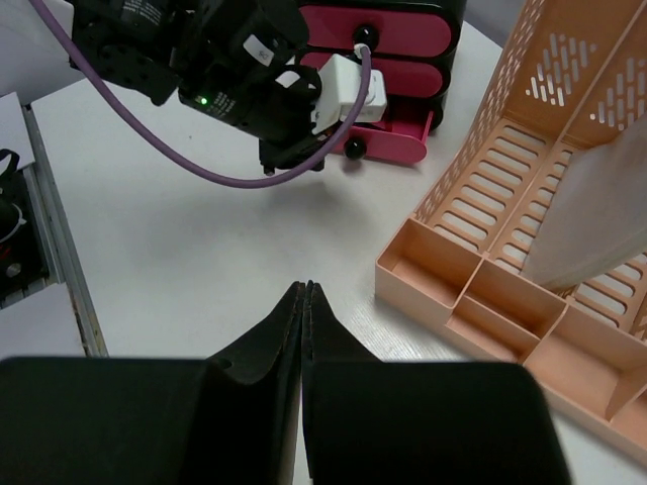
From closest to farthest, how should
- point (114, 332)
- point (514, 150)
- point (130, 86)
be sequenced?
1. point (130, 86)
2. point (114, 332)
3. point (514, 150)

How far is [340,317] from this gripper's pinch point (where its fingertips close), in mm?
307

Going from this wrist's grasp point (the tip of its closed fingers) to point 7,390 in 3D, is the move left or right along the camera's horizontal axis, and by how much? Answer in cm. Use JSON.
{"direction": "left", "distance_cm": 2.0}

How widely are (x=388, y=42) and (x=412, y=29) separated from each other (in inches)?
1.20

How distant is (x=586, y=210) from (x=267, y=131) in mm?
323

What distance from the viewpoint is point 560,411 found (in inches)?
14.93

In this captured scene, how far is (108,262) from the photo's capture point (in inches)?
20.36

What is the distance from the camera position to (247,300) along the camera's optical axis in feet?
1.54

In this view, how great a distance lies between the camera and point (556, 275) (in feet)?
1.18

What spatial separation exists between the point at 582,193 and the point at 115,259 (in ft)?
1.86

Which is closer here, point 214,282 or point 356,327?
point 356,327

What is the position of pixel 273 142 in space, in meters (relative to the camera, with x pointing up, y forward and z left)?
(0.108, 0.404, 0.051)

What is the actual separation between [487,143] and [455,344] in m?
0.28

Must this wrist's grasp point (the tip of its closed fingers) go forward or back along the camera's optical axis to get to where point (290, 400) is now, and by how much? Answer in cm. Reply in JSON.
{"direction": "back", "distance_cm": 10.5}

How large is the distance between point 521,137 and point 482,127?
0.329 ft

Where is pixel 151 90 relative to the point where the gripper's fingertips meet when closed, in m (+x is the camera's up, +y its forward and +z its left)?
(0.146, 0.172, 0.135)

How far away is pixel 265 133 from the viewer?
384 mm

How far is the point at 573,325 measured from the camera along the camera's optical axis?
36.3cm

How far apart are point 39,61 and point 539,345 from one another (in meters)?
0.87

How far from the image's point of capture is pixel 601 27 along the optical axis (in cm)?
39.7

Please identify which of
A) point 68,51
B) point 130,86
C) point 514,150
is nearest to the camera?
point 68,51

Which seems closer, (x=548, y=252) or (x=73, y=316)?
(x=548, y=252)

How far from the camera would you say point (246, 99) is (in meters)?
0.35

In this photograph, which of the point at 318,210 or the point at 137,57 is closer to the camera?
the point at 137,57

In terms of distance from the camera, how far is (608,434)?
1.158 ft

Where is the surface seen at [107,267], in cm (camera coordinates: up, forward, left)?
(-2.5, 51.3, 28.2)

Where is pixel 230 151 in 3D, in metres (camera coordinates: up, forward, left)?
(0.143, 0.581, 0.136)
